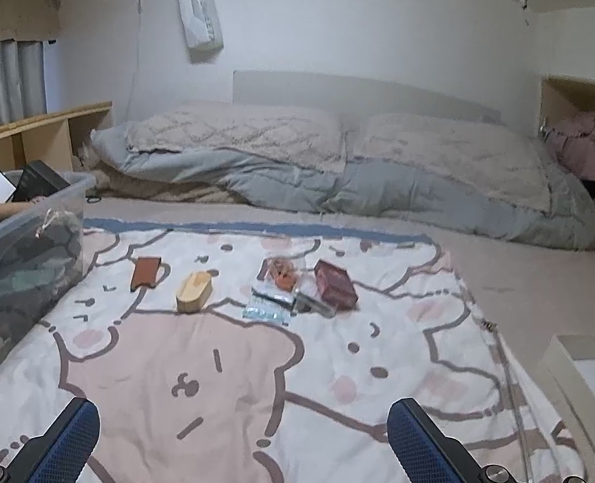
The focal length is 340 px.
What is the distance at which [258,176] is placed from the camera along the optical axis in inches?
37.83

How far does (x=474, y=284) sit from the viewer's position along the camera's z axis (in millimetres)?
631

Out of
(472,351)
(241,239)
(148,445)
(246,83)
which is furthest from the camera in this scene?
(246,83)

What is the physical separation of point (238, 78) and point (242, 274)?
102.7cm

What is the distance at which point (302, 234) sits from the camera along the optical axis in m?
0.727

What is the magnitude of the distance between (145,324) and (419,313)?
419 mm

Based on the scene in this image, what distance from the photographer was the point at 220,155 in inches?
37.62

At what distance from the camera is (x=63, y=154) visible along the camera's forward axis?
105.7cm

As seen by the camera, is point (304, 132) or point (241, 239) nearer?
point (241, 239)

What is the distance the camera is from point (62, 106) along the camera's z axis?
4.201ft

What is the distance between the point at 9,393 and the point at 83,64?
1539 millimetres

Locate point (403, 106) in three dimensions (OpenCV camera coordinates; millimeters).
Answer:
(452, -572, 1311)

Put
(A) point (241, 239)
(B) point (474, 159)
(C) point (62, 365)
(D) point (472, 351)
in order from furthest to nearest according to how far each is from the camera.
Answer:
(B) point (474, 159) > (A) point (241, 239) > (D) point (472, 351) > (C) point (62, 365)

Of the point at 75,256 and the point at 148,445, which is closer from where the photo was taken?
the point at 148,445

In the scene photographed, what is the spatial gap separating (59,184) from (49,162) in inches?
30.57

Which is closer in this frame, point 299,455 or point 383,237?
point 299,455

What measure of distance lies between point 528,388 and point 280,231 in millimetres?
562

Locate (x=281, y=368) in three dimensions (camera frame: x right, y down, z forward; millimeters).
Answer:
(-17, 151, 387)

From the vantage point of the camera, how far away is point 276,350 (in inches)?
16.42

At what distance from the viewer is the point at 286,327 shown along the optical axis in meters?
0.465

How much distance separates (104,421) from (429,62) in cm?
155.7

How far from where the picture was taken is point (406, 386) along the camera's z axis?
369mm

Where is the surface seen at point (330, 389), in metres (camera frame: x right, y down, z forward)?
(0.042, 0.166, 0.360)
